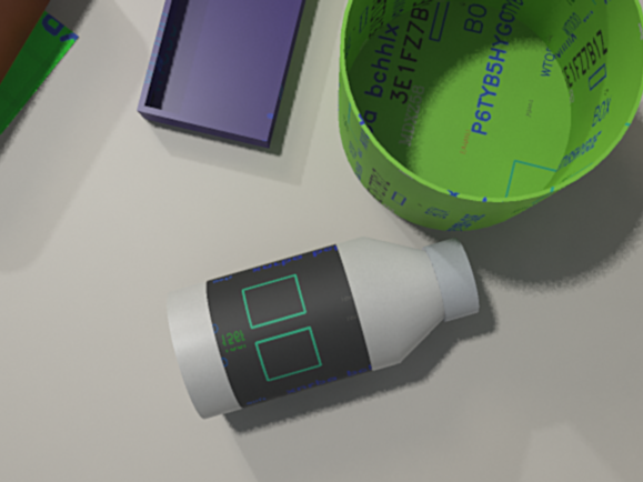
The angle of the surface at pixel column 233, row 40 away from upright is 90°.
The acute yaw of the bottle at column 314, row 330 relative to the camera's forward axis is 79°.
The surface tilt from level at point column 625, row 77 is 90°.
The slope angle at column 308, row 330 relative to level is 9°.
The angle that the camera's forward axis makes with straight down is 6°.
